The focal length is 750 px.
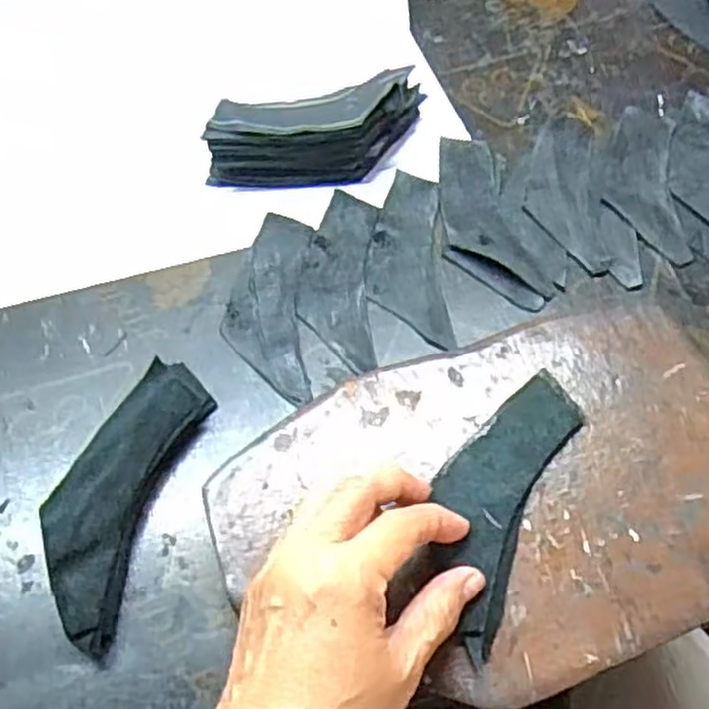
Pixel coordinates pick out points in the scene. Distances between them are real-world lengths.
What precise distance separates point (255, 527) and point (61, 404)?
0.462ft

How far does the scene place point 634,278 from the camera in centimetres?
45.6

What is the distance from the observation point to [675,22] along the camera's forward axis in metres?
0.582

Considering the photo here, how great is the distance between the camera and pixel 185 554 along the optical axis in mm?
377

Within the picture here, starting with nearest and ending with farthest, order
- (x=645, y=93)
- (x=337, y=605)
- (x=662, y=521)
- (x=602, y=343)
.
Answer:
(x=337, y=605) → (x=662, y=521) → (x=602, y=343) → (x=645, y=93)

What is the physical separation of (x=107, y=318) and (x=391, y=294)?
0.560 feet

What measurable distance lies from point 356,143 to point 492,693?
32.4 centimetres

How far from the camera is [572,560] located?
35.0 centimetres

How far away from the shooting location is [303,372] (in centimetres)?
42.8

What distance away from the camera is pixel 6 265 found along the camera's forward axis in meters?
0.488

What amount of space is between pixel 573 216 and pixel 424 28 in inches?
8.40

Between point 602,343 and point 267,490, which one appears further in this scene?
point 602,343

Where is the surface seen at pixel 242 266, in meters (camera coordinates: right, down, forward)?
(-0.069, -0.055, 0.467)

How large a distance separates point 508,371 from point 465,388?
2.5 centimetres

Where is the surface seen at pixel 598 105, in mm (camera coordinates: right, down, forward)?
(175, -178, 538)

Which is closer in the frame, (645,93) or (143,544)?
(143,544)

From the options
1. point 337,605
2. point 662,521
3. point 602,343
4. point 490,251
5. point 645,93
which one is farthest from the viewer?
point 645,93

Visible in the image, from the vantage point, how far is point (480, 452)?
374mm

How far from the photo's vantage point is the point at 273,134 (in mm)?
471

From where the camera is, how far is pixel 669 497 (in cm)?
36.5

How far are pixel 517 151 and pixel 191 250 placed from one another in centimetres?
23.0

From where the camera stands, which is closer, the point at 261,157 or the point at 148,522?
the point at 148,522

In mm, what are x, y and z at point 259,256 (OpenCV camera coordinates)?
(-59, -61, 471)
